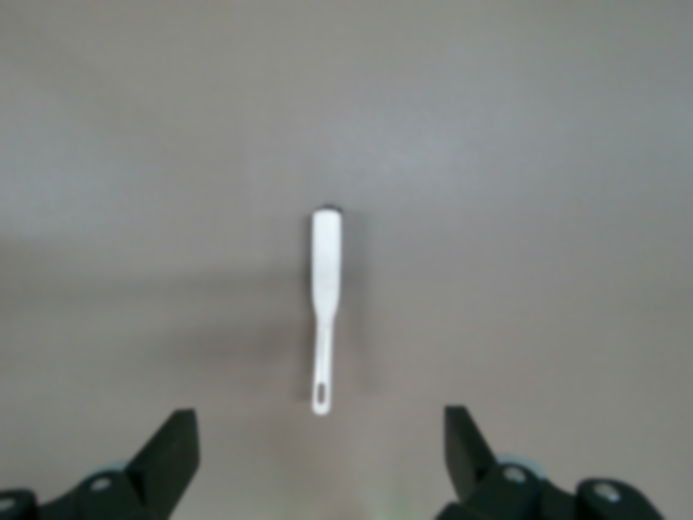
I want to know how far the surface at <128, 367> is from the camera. Approx. 64.7 cm.
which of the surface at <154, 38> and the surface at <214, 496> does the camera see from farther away The surface at <214, 496>.
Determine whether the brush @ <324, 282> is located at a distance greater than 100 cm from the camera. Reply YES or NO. NO.
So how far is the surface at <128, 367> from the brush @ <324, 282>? Approx. 34.2 cm.
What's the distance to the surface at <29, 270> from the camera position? Approx. 62.1 cm.
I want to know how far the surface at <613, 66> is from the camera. Approx. 58.5 cm.
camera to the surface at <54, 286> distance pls Approx. 62.6 cm.
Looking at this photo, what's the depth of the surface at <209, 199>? Approx. 60.9 cm.
